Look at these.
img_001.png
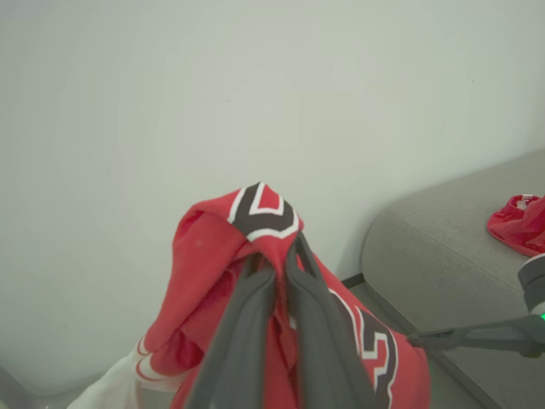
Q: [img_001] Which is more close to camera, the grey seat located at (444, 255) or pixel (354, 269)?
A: The grey seat located at (444, 255).
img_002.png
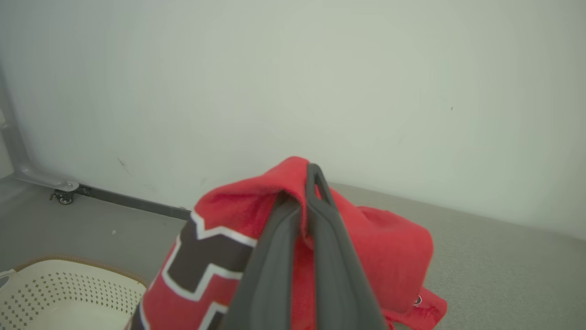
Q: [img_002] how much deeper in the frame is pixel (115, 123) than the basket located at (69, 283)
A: Roughly 15.9 centimetres.
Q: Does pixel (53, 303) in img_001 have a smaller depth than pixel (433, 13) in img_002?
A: No.
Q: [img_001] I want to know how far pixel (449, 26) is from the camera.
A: Roughly 56.8 centimetres.
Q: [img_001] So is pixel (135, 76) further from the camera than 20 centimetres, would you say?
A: Yes.
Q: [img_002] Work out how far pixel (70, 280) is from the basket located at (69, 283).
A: Roughly 1.1 centimetres.
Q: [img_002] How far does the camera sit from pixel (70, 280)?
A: Roughly 46.4 centimetres.
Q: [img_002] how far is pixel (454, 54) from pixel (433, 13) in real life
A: Roughly 9.4 centimetres.
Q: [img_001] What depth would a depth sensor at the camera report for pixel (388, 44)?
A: Roughly 53.2 centimetres.
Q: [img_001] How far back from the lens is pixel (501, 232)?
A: Roughly 48.4 centimetres.
